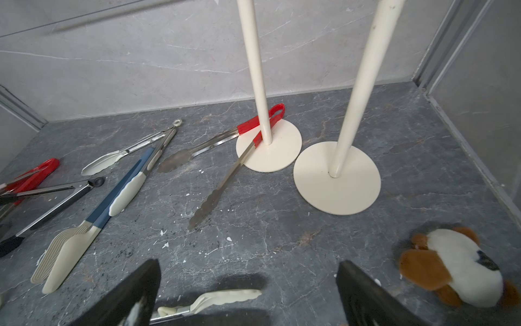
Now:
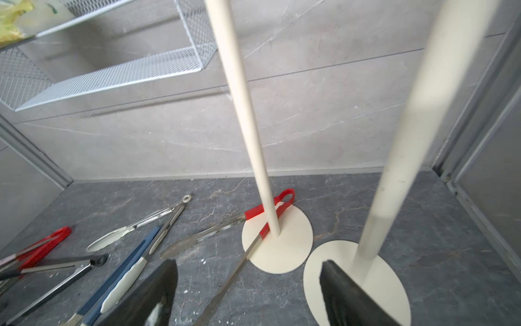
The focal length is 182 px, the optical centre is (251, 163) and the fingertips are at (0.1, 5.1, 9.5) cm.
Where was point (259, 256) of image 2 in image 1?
[253, 161]
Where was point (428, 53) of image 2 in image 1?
out of view
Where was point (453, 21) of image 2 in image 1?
out of view
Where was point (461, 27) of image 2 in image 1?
out of view
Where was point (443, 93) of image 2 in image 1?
out of view
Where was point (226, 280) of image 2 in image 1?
[224, 180]
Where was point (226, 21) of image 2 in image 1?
out of view
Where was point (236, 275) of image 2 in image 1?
[232, 176]
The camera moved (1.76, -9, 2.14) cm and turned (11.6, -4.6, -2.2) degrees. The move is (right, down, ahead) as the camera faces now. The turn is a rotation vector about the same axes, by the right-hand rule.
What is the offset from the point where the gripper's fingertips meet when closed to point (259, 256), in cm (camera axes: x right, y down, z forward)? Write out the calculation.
Same point in image 1: (253, 161)
Lens distortion: small, but non-square pixels can throw off triangulation
Depth by eye ≈ 33.5 cm
Right of the camera ≈ 1.6 cm
Down from the camera ≈ 16.0 cm
Offset = (right, down, depth) - fingertips = (1.6, 16.0, 33.5) - (0.1, 5.1, 9.5) = (1.5, 10.9, 24.0) cm
Is that point where the fingertips would close? no
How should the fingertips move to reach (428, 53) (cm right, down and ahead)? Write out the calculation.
Same point in image 1: out of view, so can't triangulate
Depth by eye ≈ 9.2 cm
Right of the camera ≈ 9.0 cm
Down from the camera ≈ -5.2 cm
Offset = (right, down, depth) - fingertips = (9.0, -5.2, 9.2) - (0.1, 5.1, 9.5) = (8.9, -10.3, -0.3) cm
Is that point where the fingertips would close? no
